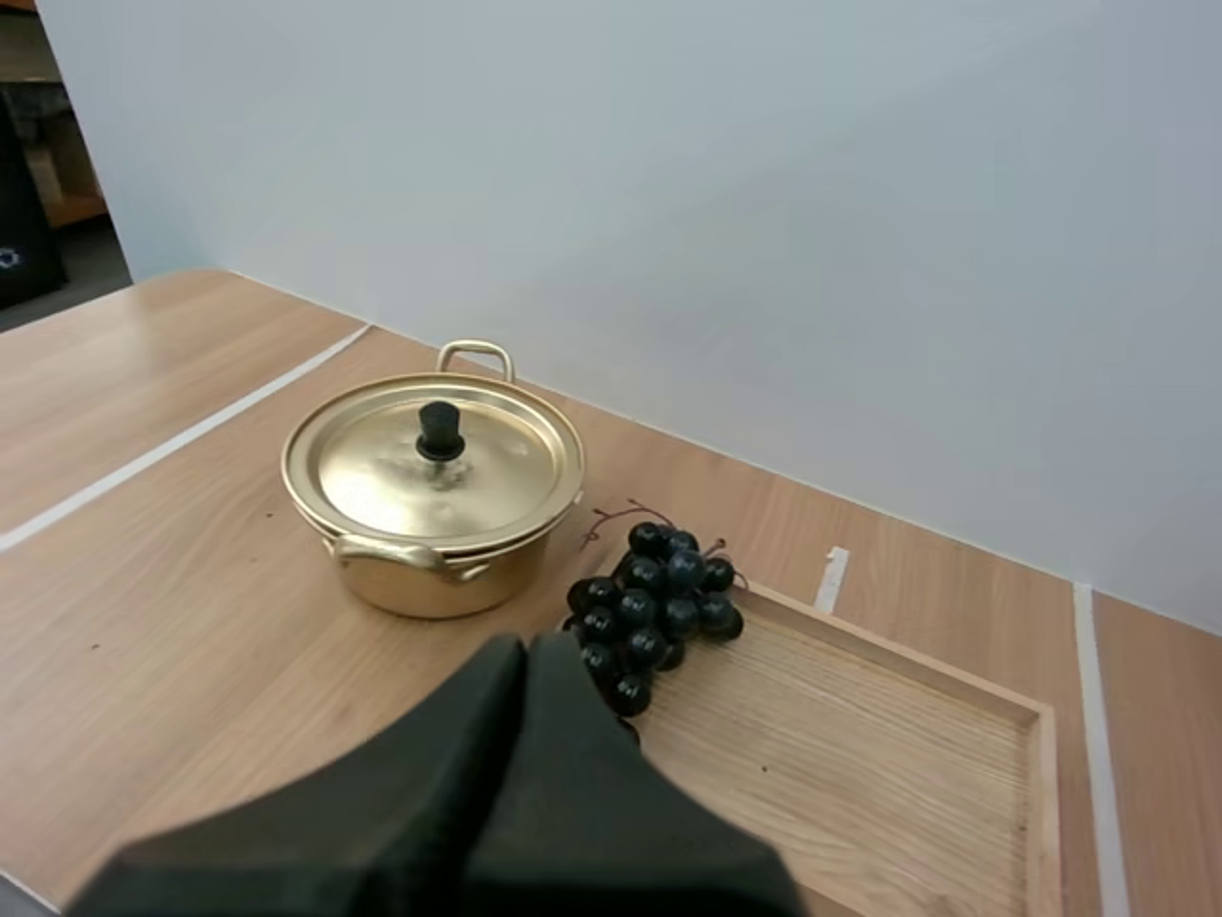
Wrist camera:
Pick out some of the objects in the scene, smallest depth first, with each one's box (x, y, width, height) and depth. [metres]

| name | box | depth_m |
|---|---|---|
| black grape bunch | [563, 522, 182, 196] | 0.366 |
| wooden tray | [634, 586, 428, 331] | 0.371 |
| gold metal pot | [283, 340, 301, 279] | 0.401 |

